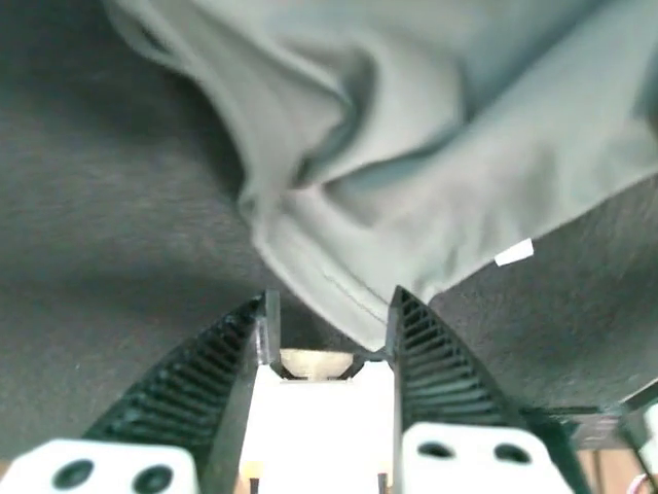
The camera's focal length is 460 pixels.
Along the camera's viewing axis, the grey shirt seen at (441,135) is 14.6 centimetres out.
The depth of pixel (141,215) is 16.8 centimetres.
The z-distance from the camera to the white tag seen at (514,253) is 17.0 centimetres.
Relative to the camera, pixel (219,163) sits at a depth of 15.9 centimetres.
Of pixel (229,243) and pixel (625,414), the more remote from the camera is pixel (625,414).
